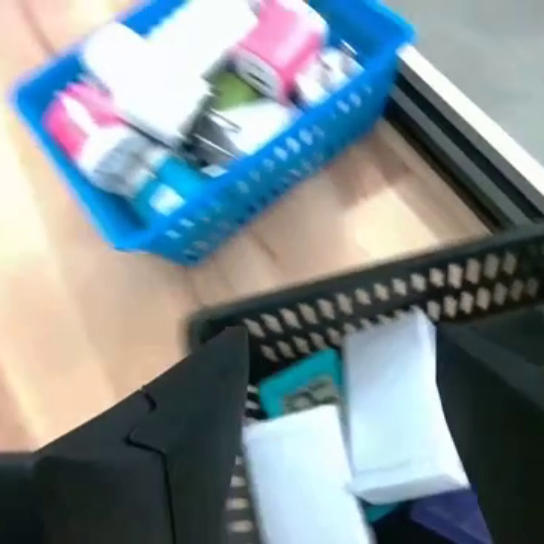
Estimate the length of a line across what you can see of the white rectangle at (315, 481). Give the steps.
Physical size ≈ 3.3 cm
Edge pixels: (254, 498), (349, 473)
Apparent size = √((349 - 254)² + (498 - 473)²) = 98 px
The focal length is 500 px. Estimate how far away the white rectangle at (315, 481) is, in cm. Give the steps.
Distance = focal length · physical size / apparent size = 500 · 3.3 / 98 = 16.8 cm
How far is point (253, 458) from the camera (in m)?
0.169
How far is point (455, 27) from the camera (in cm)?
135.2
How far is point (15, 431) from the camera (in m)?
0.218
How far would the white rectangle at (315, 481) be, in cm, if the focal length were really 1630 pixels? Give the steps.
Distance = focal length · physical size / apparent size = 1630 · 3.3 / 98 = 54.9 cm
